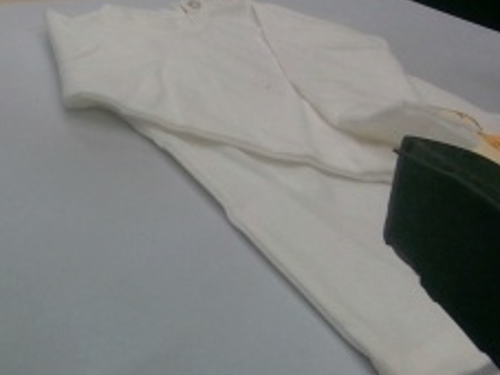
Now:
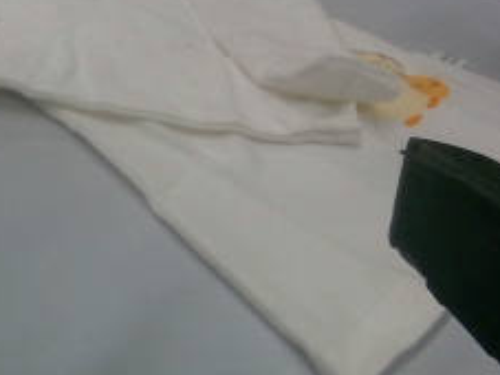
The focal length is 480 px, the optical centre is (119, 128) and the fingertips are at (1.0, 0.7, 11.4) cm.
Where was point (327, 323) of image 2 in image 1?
[391, 336]
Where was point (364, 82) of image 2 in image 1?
[439, 131]
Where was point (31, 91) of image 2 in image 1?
[126, 109]
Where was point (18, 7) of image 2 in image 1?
[114, 39]
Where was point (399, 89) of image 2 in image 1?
[476, 141]
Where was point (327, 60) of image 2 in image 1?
[402, 106]
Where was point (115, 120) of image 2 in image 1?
[199, 142]
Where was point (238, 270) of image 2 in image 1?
[308, 281]
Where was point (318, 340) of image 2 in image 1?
[383, 349]
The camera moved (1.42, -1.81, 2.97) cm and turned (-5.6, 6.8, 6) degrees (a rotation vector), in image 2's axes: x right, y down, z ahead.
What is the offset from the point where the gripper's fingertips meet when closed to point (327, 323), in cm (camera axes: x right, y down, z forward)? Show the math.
In image 1: (391, 336)
Lens distortion: small
With the camera's turn undone = (391, 336) rotated by (5.6, -6.8, -6) degrees = (329, 249)
Shift in y = 249 - 323 = -74 px
Pixels from centre = 249 - 128 = 121 px
Depth = (focal length * move down - pixels from centre * move ahead) / shift = (480 * (-1.81) - 121 * 2.97) / (-74) = (-868.8 - 359.37) / (-74) = -1228.17 / (-74) = 16.6 cm
Right of the camera = (x - centre x) * depth / focal length = (327 - 119) * 16.6 / 480 = 7.2 cm
Down from the camera = (y - centre y) * depth / focal length = (323 - 128) * 16.6 / 480 = 6.7 cm
Offset = (right, down, depth) - fingertips = (7.2, 6.7, 16.6) - (1.0, 0.7, 11.4) = (6.2, 6.0, 5.2) cm
Between the fingers? no
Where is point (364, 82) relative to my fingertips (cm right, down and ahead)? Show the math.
In image 1: (439, 131)
Lens distortion: small
With the camera's turn undone = (439, 131) rotated by (5.6, -6.8, -6) degrees = (361, 57)
Shift in y = 57 - 82 = -25 px
Pixels from centre = 57 - 128 = -71 px
Depth = (focal length * move down - pixels from centre * move ahead) / shift = (480 * (-1.81) - (-71) * 2.97) / (-25) = (-868.8 - (-210.87)) / (-25) = -657.93 / (-25) = 26.3 cm
Right of the camera = (x - centre x) * depth / focal length = (364 - 119) * 26.3 / 480 = 13.4 cm
Down from the camera = (y - centre y) * depth / focal length = (82 - 128) * 26.3 / 480 = -2.5 cm
Offset = (right, down, depth) - fingertips = (13.4, -2.5, 26.3) - (1.0, 0.7, 11.4) = (12.4, -3.2, 14.9) cm
Between the fingers? no
